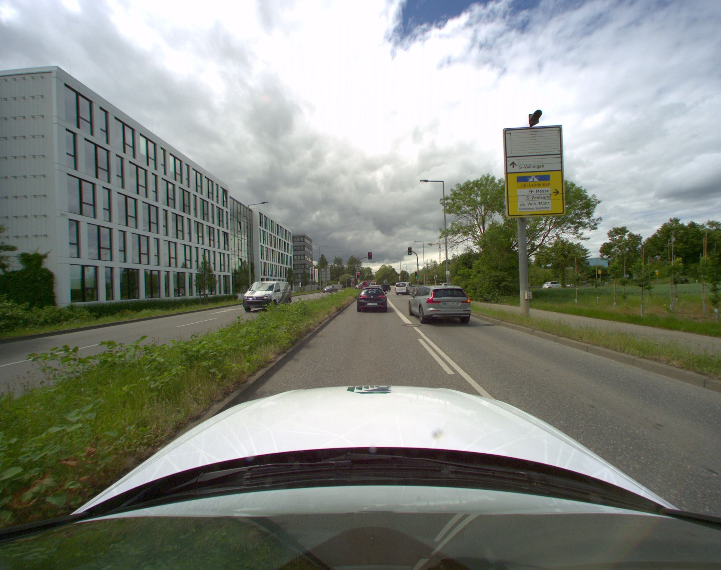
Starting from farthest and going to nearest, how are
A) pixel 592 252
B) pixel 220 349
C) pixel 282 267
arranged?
pixel 282 267 > pixel 592 252 > pixel 220 349

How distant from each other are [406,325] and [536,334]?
4067mm

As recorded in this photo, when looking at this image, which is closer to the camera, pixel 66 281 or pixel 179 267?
pixel 66 281

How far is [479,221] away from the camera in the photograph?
28142mm

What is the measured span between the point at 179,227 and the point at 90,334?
29005 mm

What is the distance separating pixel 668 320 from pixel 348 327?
44.6 ft

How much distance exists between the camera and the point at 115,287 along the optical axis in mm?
24714

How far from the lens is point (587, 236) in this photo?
87.0ft

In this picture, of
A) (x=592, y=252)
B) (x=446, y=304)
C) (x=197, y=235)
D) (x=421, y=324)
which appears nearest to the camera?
(x=446, y=304)

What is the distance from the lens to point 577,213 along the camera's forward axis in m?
24.2

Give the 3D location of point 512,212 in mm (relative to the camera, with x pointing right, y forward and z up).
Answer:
(5808, 10637, 2754)

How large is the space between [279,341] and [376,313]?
30.3 ft

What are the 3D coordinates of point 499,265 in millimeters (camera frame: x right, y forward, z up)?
(14264, 28771, 1926)

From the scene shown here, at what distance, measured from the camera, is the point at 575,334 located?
260 inches

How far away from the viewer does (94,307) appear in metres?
21.6

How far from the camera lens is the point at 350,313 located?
574 inches

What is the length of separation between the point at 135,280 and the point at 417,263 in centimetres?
3086

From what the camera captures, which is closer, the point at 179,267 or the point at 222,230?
the point at 179,267

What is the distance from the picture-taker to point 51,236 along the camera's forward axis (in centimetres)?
2055

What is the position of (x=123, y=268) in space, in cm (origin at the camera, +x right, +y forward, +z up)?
(-2293, 2550, 142)

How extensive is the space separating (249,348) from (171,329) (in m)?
7.97

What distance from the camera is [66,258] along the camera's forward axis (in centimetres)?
2080

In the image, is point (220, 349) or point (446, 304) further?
point (446, 304)
